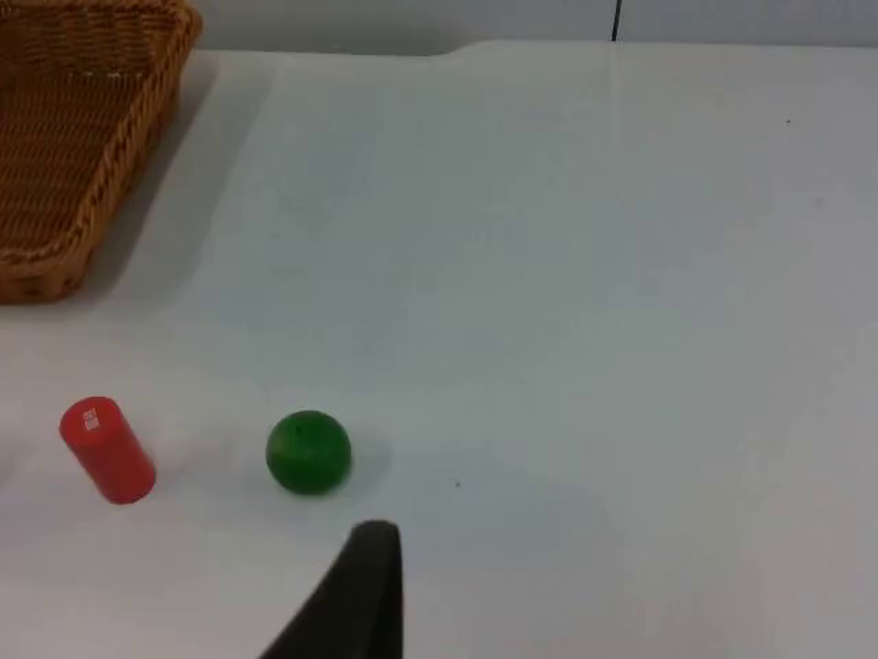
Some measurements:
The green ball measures 43 mm across.
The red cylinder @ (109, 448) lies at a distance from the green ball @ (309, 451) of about 95 mm.
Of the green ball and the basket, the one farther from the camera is the basket.
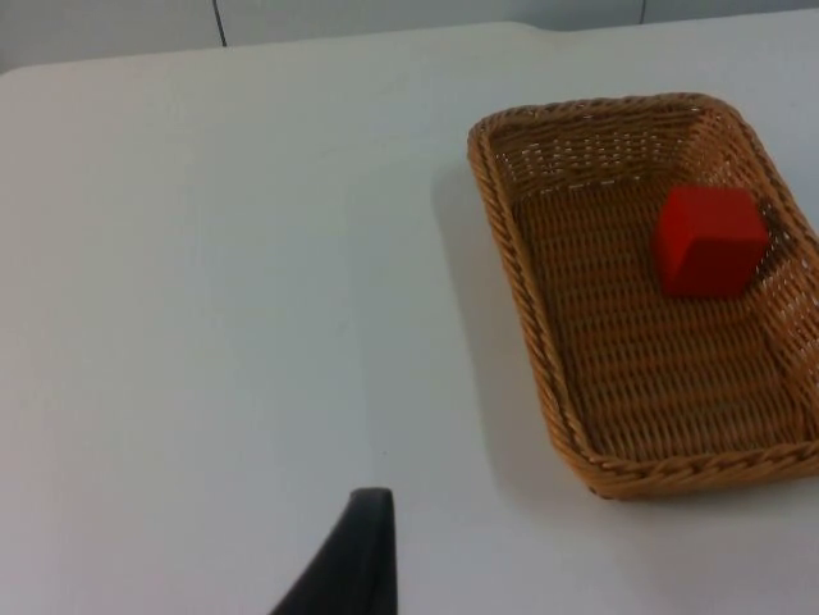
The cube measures 72 mm across.
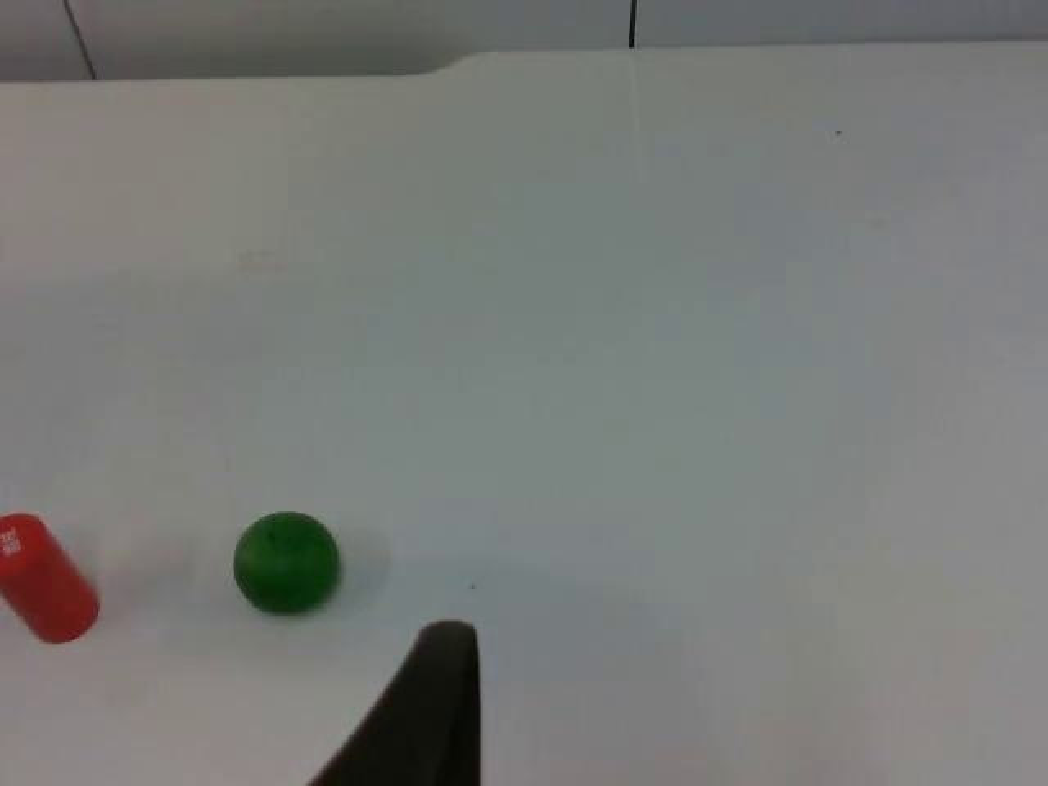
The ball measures 44 mm across.
